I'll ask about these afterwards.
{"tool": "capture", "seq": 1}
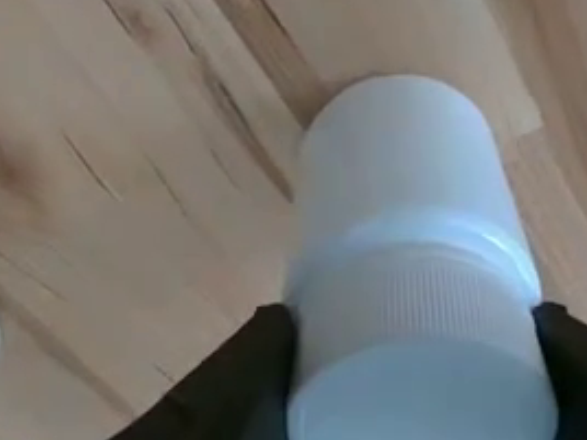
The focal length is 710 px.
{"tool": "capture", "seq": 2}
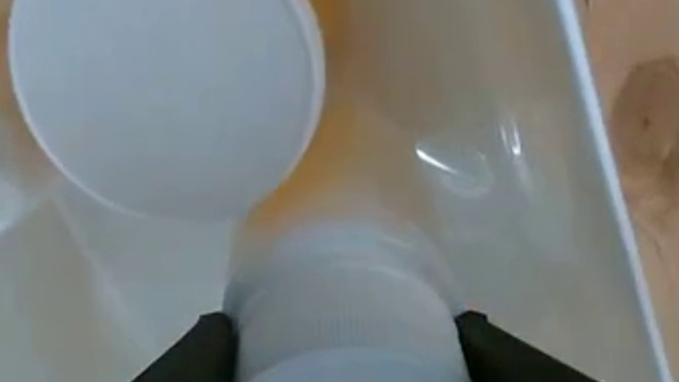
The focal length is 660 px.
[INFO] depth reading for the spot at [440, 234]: 176 mm
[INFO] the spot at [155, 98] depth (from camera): 91 mm
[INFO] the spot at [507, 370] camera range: 83 mm
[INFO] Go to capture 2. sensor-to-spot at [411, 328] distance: 87 mm
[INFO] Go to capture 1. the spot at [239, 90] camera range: 145 mm
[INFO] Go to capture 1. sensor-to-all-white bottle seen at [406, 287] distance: 92 mm
